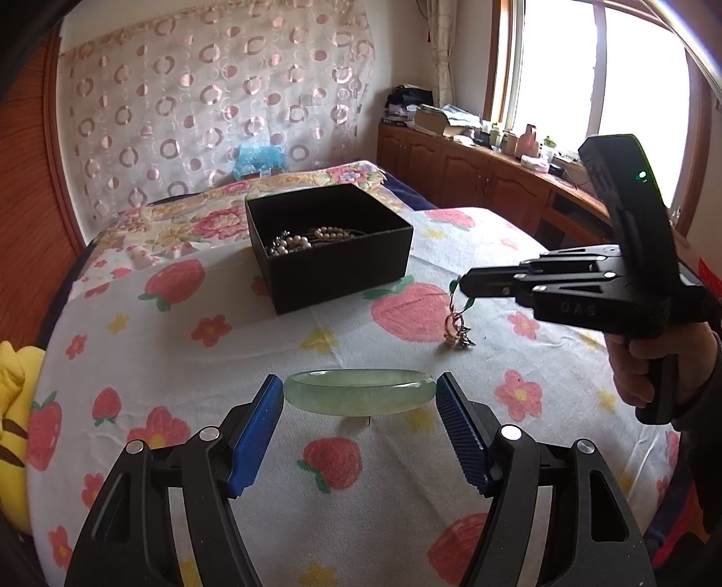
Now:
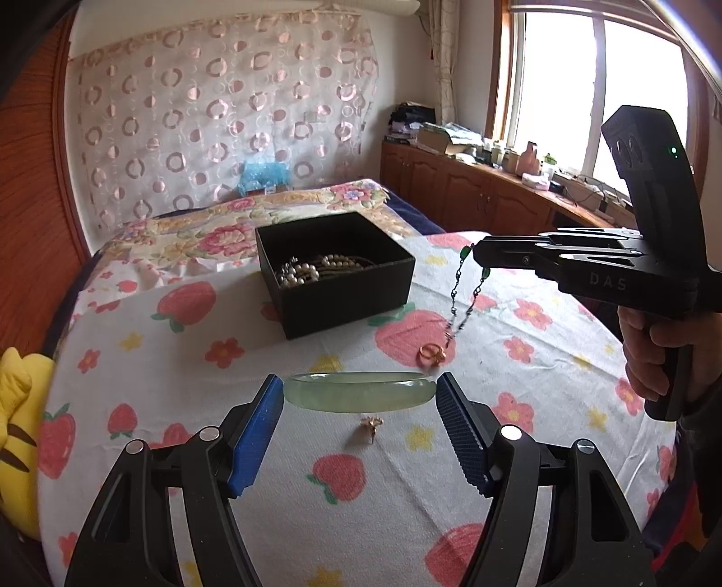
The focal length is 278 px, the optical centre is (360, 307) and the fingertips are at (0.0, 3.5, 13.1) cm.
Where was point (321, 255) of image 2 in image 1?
[314, 228]
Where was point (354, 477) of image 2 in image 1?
[349, 462]
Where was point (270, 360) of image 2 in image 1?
[259, 335]
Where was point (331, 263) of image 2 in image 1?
[324, 234]
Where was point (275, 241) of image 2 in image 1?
[266, 214]
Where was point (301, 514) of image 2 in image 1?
[290, 505]
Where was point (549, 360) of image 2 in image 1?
[556, 337]
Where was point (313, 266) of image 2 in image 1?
[305, 238]
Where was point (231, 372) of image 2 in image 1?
[218, 350]
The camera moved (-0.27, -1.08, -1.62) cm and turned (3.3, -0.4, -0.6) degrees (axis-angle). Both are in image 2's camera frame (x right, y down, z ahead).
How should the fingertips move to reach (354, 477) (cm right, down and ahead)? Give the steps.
Match in image 1: (349, 462)
Lens distortion: too large to triangulate
Depth ≈ 15.3 cm
Right of the camera ≈ -0.4 cm
Down from the camera ≈ 10.8 cm
From the fingertips = (right, down, depth) - fingertips = (-0.4, 10.8, 15.3) - (0.0, 3.5, 13.1) = (-0.4, 7.3, 2.2) cm
Would the fingertips close on that exact spot? no
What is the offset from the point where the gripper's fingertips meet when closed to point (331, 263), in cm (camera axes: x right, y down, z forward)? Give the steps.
Match in image 1: (324, 234)
Lens distortion: too large to triangulate
Depth ≈ 29.6 cm
Right of the camera = (x - centre x) * depth / focal length = (331 - 360) * 29.6 / 278 = -3.1 cm
Down from the camera = (y - centre y) * depth / focal length = (263 - 307) * 29.6 / 278 = -4.7 cm
From the fingertips = (right, down, depth) - fingertips = (-3.1, -4.7, 29.6) - (0.0, 3.5, 13.1) = (-3.1, -8.2, 16.5) cm
Would the fingertips close on that exact spot? no
